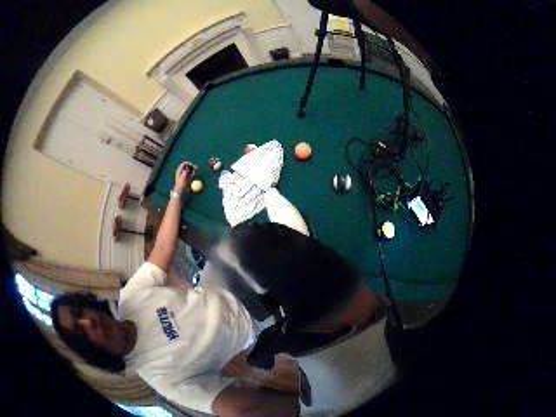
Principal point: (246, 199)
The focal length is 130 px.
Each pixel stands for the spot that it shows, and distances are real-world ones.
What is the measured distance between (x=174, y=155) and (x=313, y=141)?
870 millimetres

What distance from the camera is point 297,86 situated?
52.6 cm

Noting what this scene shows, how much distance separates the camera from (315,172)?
0.396 metres

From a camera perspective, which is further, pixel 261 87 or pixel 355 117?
pixel 261 87

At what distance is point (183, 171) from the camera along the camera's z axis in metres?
0.574

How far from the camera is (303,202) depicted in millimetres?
392

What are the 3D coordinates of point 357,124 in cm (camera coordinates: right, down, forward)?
(40.1, -27.5, 35.6)

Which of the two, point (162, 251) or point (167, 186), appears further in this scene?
point (167, 186)

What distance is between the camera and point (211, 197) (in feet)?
1.892

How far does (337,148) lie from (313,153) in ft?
0.283

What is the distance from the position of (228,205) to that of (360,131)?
55.6 cm

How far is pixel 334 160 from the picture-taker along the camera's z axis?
1.230ft

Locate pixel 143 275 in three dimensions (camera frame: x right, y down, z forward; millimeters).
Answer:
(-423, 312, 412)

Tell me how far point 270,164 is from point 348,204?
0.277m

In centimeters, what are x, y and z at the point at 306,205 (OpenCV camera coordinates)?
(18.0, 1.9, 38.4)

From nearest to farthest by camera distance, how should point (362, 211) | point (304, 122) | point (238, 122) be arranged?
point (362, 211), point (304, 122), point (238, 122)

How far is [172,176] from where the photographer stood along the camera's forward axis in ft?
2.570

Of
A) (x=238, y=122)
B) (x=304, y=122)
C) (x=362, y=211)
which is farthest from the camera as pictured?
(x=238, y=122)

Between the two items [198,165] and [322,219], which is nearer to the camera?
[322,219]

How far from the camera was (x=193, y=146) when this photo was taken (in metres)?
0.761

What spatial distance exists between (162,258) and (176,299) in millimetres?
190

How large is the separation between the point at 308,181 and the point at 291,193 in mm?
68

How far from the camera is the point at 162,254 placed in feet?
1.647
